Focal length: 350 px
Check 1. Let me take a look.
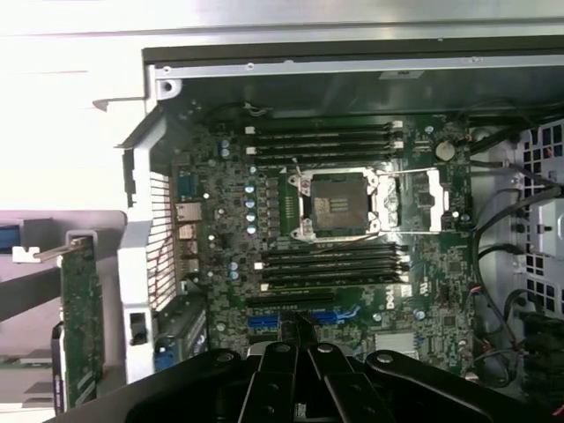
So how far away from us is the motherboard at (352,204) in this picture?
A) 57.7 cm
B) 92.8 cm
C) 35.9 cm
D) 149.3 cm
C) 35.9 cm
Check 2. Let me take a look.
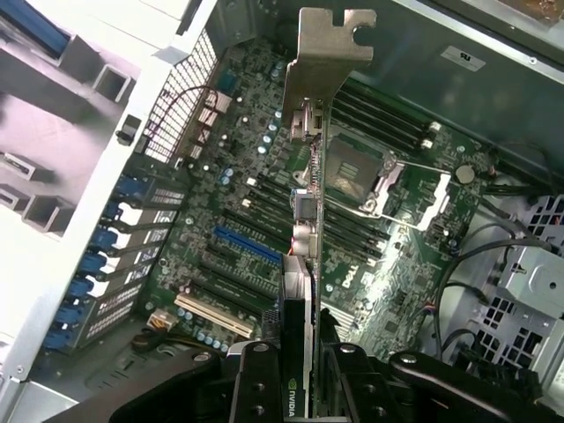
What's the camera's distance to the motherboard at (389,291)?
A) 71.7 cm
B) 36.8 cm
B) 36.8 cm
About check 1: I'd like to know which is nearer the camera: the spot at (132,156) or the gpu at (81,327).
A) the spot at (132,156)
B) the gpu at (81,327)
A) the spot at (132,156)
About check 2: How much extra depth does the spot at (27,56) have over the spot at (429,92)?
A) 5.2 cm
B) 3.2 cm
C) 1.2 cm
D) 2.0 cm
A) 5.2 cm
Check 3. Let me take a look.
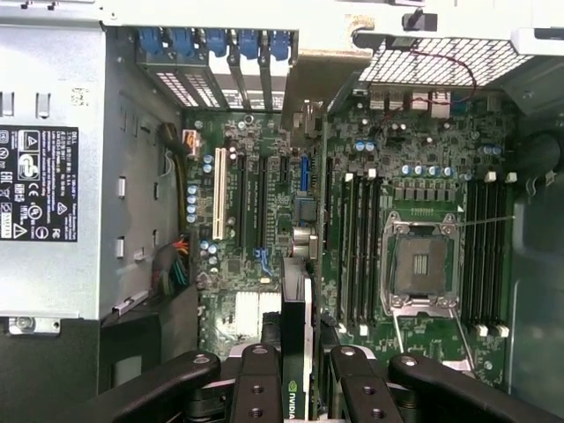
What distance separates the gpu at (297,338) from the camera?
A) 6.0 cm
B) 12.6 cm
B) 12.6 cm
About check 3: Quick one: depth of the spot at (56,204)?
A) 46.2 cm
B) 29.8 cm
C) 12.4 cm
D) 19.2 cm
D) 19.2 cm
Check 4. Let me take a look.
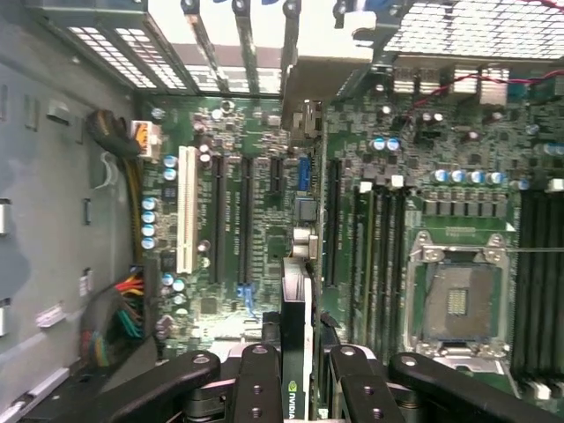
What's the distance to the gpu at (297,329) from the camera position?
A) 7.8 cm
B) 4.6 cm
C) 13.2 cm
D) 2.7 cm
C) 13.2 cm
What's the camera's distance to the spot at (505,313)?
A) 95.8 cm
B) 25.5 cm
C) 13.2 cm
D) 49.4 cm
B) 25.5 cm
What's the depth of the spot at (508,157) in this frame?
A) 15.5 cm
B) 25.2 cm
B) 25.2 cm
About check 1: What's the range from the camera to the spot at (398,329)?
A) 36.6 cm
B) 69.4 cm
A) 36.6 cm
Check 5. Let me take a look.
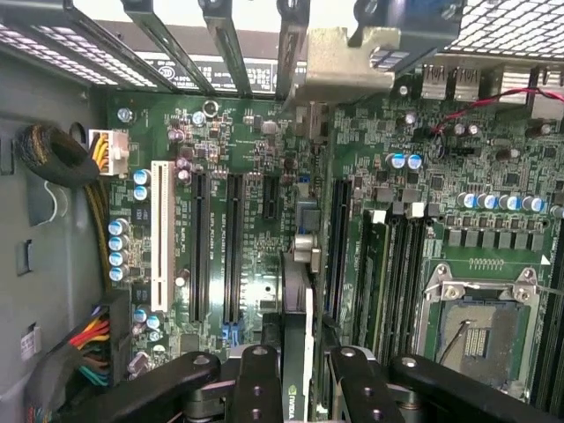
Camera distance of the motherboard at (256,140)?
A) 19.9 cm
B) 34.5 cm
A) 19.9 cm
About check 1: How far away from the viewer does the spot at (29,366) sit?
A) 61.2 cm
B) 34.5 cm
B) 34.5 cm
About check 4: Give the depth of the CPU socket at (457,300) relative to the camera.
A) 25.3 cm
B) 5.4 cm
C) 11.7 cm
A) 25.3 cm
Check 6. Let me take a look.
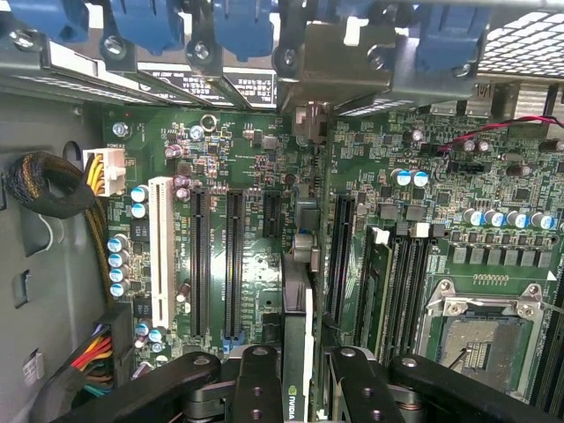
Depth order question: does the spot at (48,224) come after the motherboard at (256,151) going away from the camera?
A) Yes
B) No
B) No
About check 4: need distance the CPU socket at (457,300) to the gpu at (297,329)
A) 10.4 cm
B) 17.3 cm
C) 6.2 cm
B) 17.3 cm
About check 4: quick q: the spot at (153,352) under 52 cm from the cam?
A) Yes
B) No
A) Yes
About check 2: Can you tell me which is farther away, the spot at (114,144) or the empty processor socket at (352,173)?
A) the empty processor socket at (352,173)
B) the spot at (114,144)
A) the empty processor socket at (352,173)
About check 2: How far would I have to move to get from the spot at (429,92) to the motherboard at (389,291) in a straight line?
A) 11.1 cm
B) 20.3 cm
B) 20.3 cm
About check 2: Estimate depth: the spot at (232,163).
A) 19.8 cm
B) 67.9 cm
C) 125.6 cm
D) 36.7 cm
D) 36.7 cm
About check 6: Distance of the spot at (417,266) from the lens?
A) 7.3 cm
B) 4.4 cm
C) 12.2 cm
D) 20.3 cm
D) 20.3 cm
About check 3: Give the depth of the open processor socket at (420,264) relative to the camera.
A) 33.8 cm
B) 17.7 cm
A) 33.8 cm
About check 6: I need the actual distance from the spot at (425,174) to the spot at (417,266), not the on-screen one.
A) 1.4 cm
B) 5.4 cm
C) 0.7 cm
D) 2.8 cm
B) 5.4 cm
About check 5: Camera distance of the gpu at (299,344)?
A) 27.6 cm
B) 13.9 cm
B) 13.9 cm
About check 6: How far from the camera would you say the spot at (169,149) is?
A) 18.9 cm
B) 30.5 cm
A) 18.9 cm
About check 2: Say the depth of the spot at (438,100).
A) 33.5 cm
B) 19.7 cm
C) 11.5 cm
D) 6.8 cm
A) 33.5 cm
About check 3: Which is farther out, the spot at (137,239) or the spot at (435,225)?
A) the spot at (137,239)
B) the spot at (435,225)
B) the spot at (435,225)
